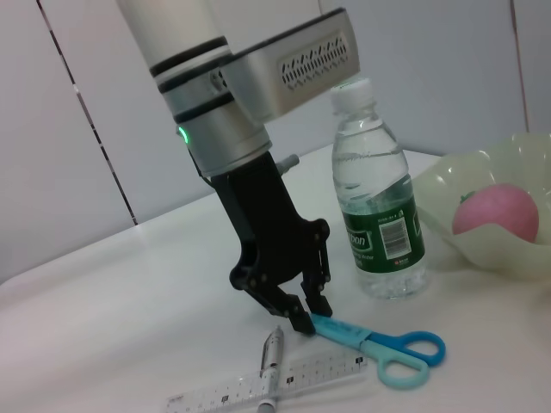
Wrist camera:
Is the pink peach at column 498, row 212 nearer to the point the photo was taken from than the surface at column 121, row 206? Yes.
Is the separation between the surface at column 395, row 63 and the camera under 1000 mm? Yes.
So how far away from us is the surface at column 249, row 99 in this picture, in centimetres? 29.4 cm.
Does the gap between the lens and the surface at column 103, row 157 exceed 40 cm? Yes.
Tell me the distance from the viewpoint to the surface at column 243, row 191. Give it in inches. 13.5 in.
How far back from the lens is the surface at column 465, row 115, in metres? 0.644 m.
